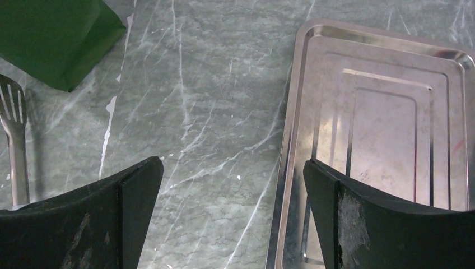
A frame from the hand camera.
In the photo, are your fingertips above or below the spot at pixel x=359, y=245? Above.
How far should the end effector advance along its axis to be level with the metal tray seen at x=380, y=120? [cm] About 13.3 cm.
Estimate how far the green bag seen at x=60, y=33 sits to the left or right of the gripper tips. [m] Left: 0.174 m.
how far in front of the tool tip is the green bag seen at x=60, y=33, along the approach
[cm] About 14.5 cm.
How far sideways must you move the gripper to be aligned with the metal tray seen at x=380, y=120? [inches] Right: 7.2 in.
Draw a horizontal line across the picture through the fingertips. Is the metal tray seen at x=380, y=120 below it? No.
